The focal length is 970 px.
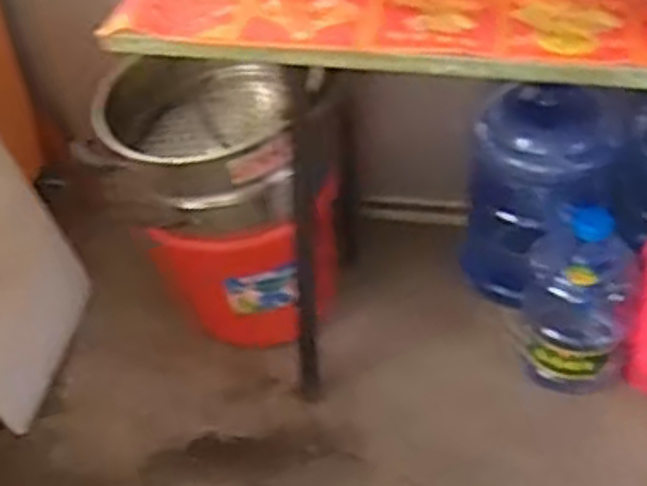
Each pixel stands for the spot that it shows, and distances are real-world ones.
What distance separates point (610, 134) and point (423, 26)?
629mm

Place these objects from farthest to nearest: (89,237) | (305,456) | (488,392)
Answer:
(89,237), (488,392), (305,456)

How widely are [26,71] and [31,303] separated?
49.8cm

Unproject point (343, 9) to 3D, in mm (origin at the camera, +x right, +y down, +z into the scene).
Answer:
(23, -267, 1128)

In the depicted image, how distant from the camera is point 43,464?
159.3 centimetres

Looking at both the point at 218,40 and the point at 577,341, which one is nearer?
the point at 218,40

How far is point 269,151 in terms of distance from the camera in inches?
55.96

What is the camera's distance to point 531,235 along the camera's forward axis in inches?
66.63

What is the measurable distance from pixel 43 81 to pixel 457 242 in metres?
0.86

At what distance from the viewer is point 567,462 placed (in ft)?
5.04

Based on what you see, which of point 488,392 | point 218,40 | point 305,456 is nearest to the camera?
point 218,40

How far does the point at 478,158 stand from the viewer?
5.446 ft

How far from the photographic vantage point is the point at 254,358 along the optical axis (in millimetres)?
1694

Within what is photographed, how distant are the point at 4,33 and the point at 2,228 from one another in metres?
0.42

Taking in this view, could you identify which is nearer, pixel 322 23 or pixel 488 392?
pixel 322 23

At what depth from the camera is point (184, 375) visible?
5.582ft

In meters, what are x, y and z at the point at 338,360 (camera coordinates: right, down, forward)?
(0.027, 0.220, 1.804)

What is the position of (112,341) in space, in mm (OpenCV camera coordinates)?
(-388, 182, 1792)

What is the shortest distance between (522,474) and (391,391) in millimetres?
320

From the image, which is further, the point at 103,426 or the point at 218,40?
the point at 103,426

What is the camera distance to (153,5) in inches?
45.36

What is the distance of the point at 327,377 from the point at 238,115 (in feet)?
1.74

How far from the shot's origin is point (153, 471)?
62.24 inches
